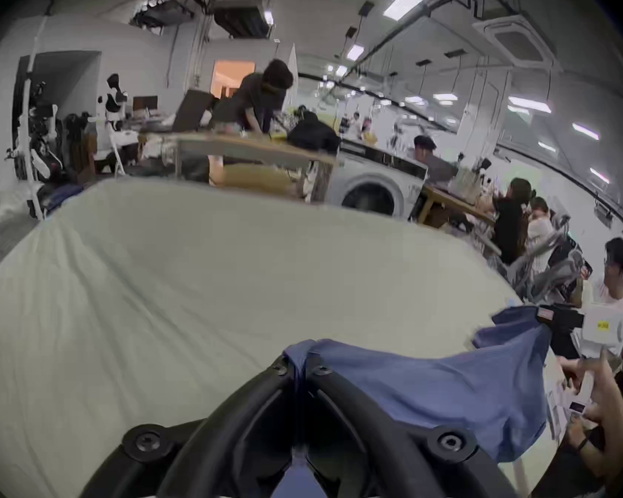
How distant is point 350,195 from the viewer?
1.214 metres

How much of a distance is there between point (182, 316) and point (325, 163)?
1012mm

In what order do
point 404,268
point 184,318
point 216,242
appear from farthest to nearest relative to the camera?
point 404,268 > point 216,242 > point 184,318

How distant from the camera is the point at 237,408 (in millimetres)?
59

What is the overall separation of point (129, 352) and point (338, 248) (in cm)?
62.2

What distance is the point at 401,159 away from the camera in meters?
1.155

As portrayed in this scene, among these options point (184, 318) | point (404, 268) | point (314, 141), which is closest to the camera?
point (184, 318)

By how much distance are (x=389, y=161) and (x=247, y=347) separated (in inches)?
48.20

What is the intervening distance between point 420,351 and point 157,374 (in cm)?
51.3

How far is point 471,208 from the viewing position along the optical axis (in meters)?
1.250

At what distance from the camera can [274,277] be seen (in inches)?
19.11

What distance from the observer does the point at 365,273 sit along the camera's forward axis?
2.002 ft

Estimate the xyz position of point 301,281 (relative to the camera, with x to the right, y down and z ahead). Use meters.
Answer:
(-0.023, 0.078, 0.499)

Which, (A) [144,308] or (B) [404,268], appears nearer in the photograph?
(A) [144,308]

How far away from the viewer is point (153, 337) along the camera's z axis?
26.2cm

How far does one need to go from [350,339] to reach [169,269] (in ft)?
1.366

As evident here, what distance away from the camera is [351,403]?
6.3 centimetres

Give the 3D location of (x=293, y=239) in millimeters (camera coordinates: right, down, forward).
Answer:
(-57, -31, 667)

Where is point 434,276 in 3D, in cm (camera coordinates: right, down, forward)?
(47.8, 9.8, 73.1)

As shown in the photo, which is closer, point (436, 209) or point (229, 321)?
point (229, 321)

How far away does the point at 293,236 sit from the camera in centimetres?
68.2

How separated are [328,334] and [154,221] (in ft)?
1.966

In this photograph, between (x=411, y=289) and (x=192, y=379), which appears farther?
(x=411, y=289)
